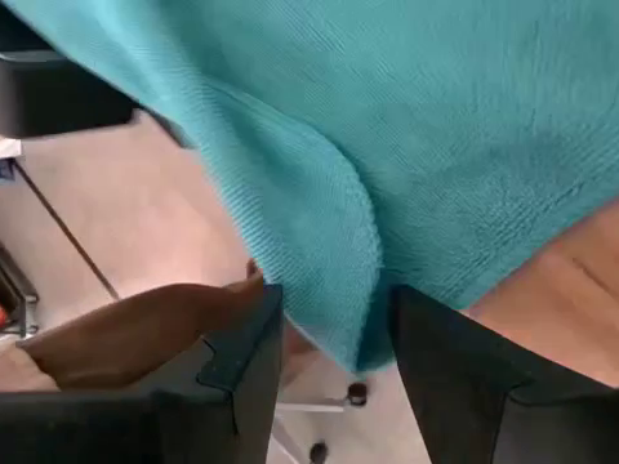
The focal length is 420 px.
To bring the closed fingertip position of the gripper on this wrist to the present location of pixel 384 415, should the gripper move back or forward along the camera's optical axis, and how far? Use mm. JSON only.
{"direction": "forward", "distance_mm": 1042}

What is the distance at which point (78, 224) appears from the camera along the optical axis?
2126 millimetres

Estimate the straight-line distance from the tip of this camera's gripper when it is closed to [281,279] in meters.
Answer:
0.02

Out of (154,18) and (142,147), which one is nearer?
(154,18)

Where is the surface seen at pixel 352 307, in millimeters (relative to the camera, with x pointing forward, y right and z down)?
(115, 12, 21)

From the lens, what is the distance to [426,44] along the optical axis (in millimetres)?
89

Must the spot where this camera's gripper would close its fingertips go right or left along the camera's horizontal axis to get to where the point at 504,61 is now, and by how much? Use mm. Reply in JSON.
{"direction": "right", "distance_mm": 30}

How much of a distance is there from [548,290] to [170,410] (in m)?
0.09

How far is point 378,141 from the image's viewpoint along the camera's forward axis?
4.04 inches

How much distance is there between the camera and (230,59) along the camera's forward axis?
114 millimetres

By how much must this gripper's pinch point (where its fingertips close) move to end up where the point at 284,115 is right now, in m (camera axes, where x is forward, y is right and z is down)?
(0.003, -0.016, -0.050)

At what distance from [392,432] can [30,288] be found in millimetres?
2752

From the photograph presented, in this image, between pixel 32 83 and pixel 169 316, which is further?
pixel 169 316

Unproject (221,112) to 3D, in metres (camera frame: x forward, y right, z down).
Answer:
(0.111, -0.024, -0.032)

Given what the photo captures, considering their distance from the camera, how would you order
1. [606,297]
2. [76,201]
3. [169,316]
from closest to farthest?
[606,297] → [169,316] → [76,201]

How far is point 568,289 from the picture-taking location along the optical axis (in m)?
0.09

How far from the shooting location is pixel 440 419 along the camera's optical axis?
0.08m

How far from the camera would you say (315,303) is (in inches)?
4.63

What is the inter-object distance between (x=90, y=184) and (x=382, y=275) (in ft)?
6.85

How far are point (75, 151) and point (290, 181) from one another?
214.5 cm

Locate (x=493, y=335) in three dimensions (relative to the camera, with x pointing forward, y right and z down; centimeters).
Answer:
(7.5, 3.3, 1.9)

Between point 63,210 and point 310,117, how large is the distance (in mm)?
2452

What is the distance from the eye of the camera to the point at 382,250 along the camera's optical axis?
0.362ft

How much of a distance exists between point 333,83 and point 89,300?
2.55 meters

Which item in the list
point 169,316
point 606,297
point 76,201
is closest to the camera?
point 606,297

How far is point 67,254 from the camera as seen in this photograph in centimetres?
229.6
